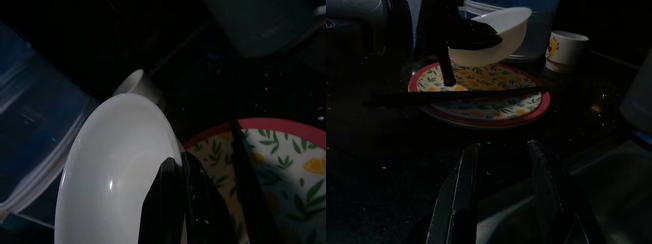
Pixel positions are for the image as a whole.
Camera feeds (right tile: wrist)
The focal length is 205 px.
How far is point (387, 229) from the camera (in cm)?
15.3
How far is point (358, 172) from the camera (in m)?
0.190
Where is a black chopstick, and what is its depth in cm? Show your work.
Location: (459, 94)
Endpoints: (363, 103), (544, 87)
Span in pixels = √((544 - 363)² + (103 - 87)²) = 182 px
Physical span ≈ 25.2 cm
Distance from the camera = focal length × physical span / span in pixels = 205 × 25.2 / 182 = 28.4 cm
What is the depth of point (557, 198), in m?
0.067
